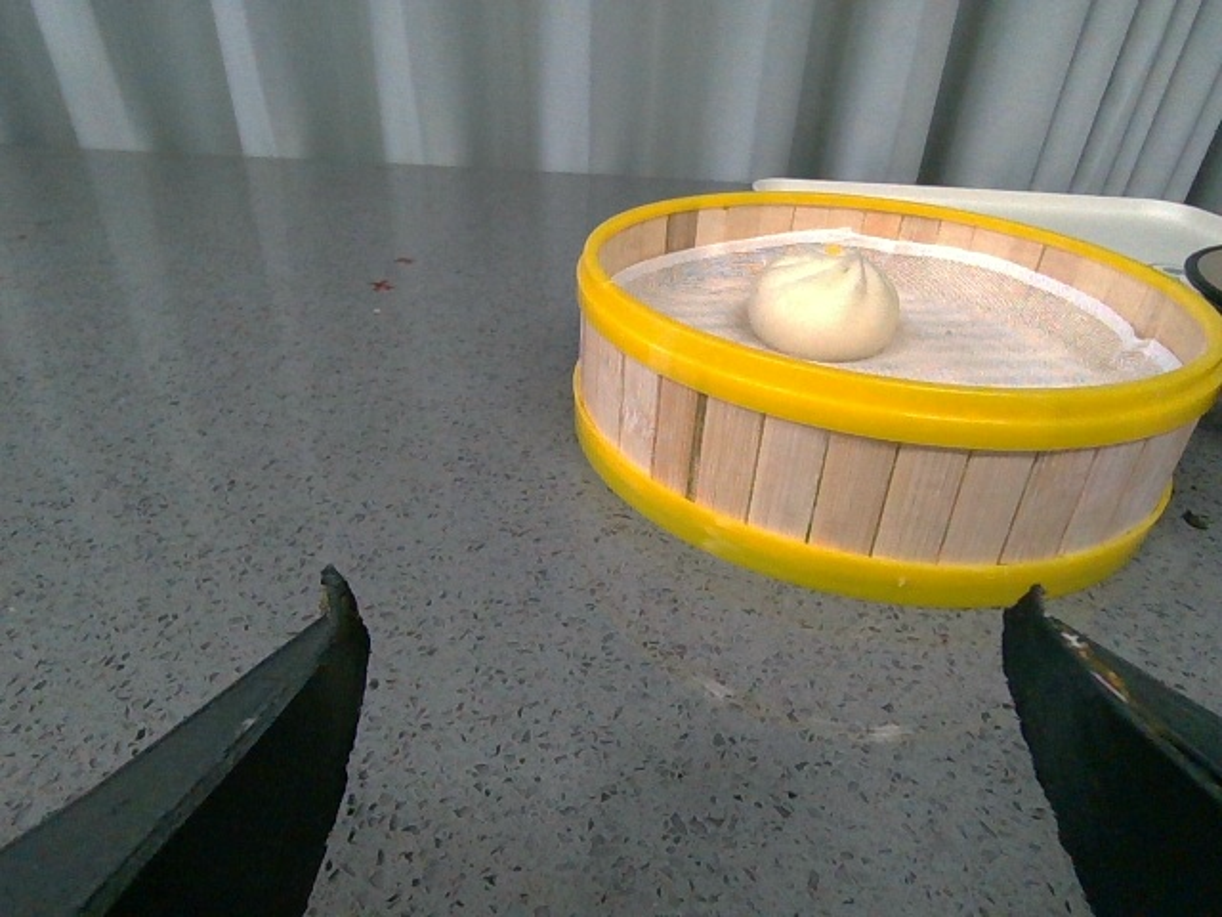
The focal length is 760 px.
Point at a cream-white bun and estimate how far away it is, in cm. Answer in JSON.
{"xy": [825, 306], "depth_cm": 27.8}
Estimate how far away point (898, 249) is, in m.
0.37
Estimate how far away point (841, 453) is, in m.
0.20
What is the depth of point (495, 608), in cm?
20.8
